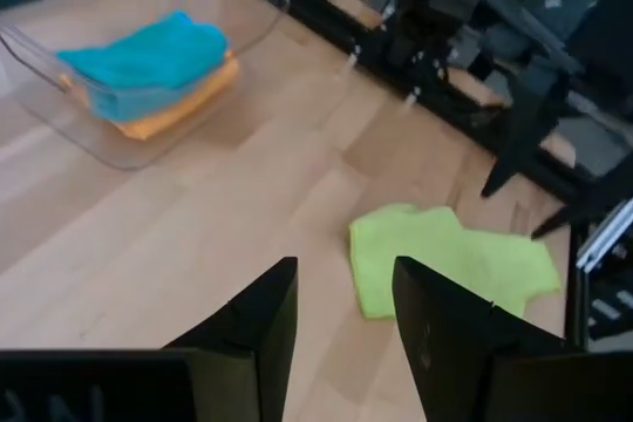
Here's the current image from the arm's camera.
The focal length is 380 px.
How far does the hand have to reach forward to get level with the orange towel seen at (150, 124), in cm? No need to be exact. 27 cm
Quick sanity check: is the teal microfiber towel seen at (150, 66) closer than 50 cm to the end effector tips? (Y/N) Y
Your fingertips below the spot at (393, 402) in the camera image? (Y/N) N
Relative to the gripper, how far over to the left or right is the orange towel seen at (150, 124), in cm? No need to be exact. 16 cm left
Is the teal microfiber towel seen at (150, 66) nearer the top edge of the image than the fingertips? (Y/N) Y
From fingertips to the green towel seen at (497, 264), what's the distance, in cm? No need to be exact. 39 cm
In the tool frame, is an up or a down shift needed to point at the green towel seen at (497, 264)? down
